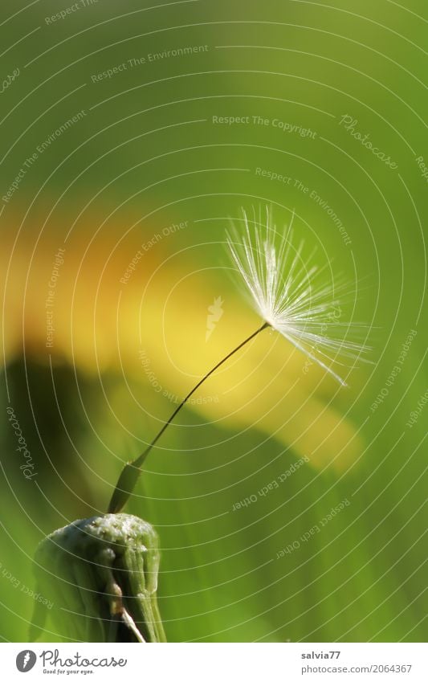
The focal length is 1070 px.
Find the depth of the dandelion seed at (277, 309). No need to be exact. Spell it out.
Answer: Five centimetres
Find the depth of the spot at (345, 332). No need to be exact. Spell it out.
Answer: Five centimetres
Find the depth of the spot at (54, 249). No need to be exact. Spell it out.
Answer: Five centimetres
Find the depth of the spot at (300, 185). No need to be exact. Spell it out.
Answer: Five centimetres
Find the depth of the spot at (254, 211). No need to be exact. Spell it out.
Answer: Five centimetres
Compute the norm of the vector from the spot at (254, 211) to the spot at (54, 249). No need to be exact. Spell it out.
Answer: One centimetre
